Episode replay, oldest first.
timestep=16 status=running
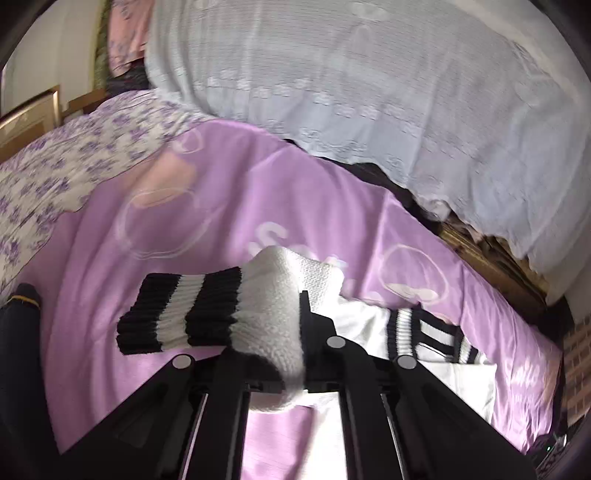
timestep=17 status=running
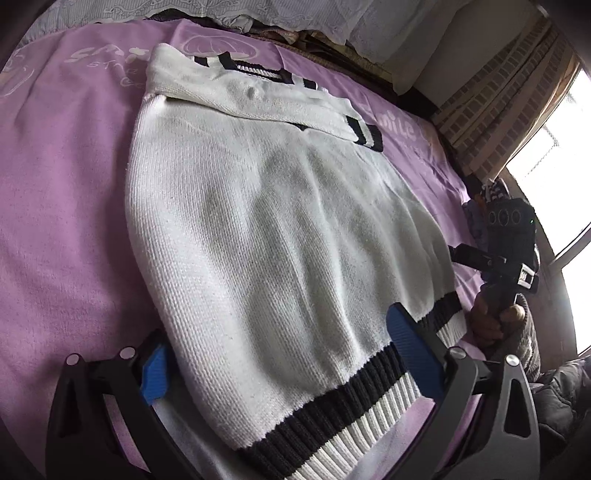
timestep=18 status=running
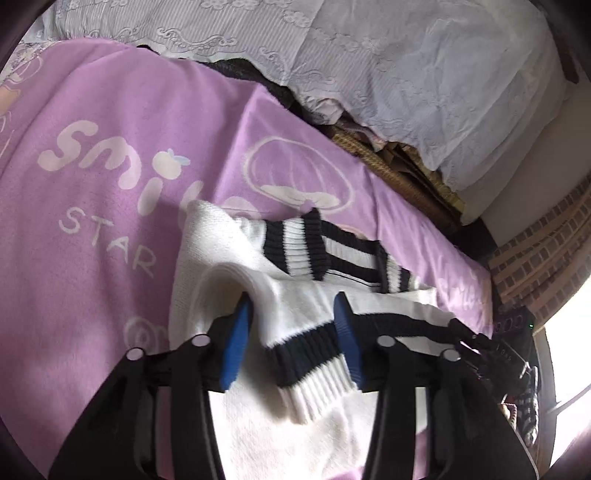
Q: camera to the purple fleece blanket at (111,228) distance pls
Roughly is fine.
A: 115 mm
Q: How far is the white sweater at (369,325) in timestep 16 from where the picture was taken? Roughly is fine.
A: 285 mm
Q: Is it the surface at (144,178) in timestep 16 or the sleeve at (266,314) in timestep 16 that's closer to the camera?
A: the sleeve at (266,314) in timestep 16
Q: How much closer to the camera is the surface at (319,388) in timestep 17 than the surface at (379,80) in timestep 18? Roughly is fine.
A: 279 mm
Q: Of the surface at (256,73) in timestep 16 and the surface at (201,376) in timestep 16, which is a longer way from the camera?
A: the surface at (256,73) in timestep 16
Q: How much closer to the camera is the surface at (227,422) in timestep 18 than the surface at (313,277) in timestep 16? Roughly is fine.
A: 60 mm
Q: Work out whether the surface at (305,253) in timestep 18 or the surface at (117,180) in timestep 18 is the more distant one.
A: the surface at (305,253) in timestep 18
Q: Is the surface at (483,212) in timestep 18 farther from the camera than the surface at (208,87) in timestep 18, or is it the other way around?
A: the surface at (483,212) in timestep 18
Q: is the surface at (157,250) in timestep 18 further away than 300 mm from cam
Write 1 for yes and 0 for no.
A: 0
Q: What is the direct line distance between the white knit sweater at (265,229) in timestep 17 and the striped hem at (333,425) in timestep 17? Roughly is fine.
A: 120 mm
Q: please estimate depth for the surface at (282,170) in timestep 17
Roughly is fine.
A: 176 mm
